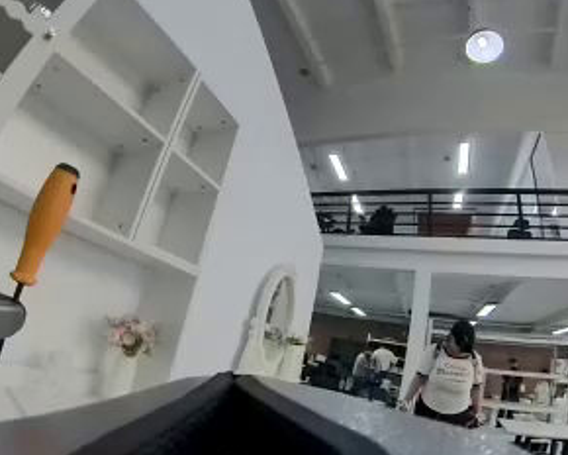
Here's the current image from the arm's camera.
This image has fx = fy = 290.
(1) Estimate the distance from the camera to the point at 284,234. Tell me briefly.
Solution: It's about 2.03 m away.
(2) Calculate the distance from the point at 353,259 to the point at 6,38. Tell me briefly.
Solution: Estimated: 4.36 m.
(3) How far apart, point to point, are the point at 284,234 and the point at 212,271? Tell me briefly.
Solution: roughly 0.80 m
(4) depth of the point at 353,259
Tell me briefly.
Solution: Roughly 4.35 m.
